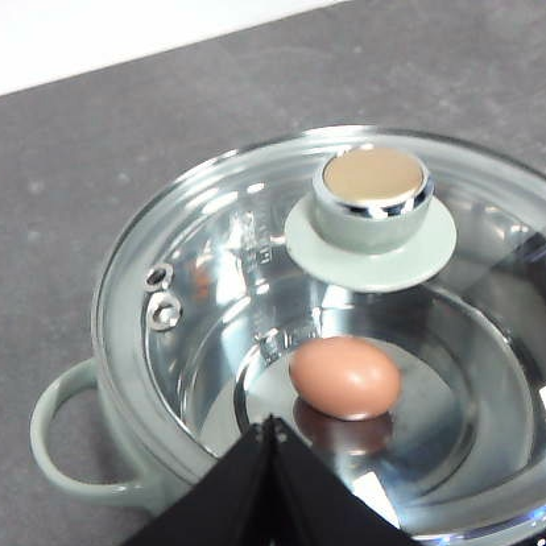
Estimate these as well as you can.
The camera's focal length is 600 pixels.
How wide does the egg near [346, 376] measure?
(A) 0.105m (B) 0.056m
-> (B) 0.056m
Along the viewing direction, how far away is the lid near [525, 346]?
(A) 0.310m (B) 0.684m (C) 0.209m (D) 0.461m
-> (A) 0.310m
